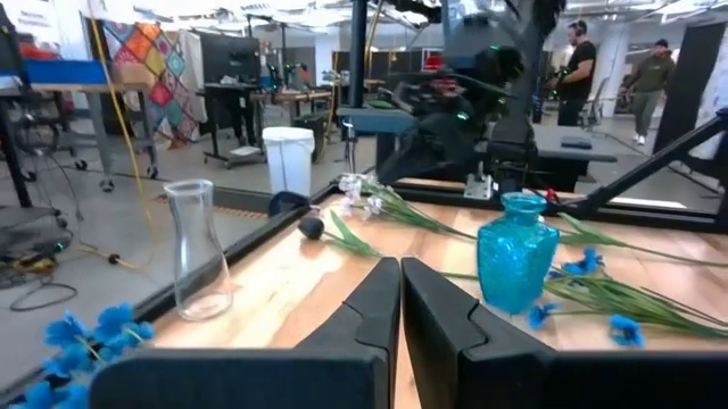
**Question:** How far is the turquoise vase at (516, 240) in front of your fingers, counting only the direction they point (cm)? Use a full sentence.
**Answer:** The fingertips would draw level with the turquoise vase at (516, 240) after a forward move of 25.2 cm.

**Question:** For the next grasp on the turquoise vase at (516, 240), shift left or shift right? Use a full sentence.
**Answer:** From the hand's current position, the turquoise vase at (516, 240) is to the right.

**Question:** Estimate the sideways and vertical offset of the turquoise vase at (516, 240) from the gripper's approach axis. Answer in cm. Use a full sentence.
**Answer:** Aligning the claw with the turquoise vase at (516, 240) in the end effector's frame takes 14.5 cm right and 10.7 cm down.

